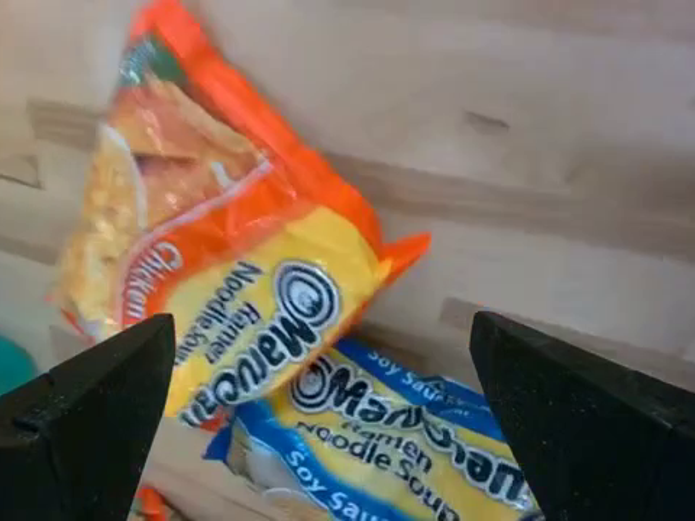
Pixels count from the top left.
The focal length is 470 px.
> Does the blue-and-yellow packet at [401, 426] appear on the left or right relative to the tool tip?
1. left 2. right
2
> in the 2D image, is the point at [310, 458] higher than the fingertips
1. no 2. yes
1
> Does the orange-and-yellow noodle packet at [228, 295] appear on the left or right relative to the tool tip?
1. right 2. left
2
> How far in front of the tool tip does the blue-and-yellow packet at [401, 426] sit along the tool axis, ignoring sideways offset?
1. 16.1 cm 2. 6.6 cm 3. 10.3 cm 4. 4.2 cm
4
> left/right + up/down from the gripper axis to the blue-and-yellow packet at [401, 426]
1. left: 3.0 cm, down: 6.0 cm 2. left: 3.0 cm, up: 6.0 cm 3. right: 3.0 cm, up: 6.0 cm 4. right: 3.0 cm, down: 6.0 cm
4
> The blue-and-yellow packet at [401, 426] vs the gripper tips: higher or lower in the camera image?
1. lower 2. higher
1
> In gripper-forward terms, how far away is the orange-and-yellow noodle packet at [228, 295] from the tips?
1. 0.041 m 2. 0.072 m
1
